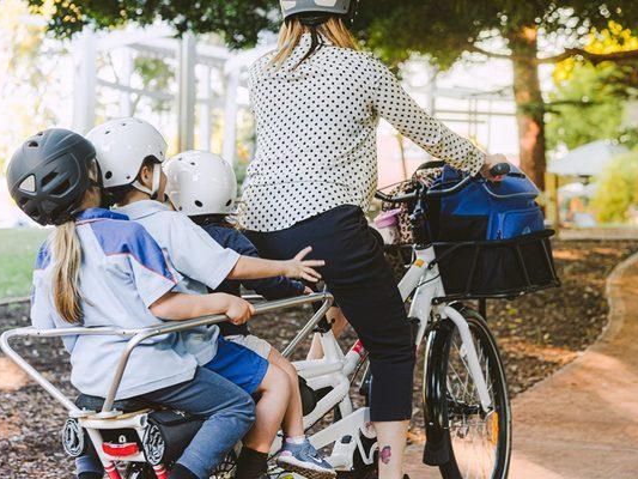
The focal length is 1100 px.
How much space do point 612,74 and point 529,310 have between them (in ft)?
9.49

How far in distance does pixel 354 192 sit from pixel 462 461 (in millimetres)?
1398

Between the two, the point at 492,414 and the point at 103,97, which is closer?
the point at 492,414

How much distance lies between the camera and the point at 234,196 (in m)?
3.28

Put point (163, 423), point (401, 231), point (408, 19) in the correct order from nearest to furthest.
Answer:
point (163, 423)
point (401, 231)
point (408, 19)

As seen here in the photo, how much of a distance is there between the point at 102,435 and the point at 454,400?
167cm

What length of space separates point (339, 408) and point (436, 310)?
0.57 metres

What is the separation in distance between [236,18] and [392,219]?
13.4 feet

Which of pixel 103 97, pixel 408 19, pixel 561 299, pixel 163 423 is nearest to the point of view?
pixel 163 423

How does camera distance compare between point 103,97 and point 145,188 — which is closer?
point 145,188

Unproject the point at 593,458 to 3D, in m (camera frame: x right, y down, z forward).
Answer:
(1.29, 1.03, 5.15)

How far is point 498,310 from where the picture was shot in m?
9.99

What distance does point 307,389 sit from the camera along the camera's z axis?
11.3ft

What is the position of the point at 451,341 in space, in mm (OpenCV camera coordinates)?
(501, 386, 4136)

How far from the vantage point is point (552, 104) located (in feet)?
41.5

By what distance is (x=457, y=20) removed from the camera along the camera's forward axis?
7.64 metres

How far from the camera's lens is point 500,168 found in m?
3.70

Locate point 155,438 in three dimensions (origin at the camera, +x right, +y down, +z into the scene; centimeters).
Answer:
(-42, 52, 284)

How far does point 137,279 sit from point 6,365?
187 inches

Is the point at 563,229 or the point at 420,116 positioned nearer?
the point at 420,116

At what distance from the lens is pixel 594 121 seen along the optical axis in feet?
135

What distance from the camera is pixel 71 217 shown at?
2.85m

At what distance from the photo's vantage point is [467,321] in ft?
13.8
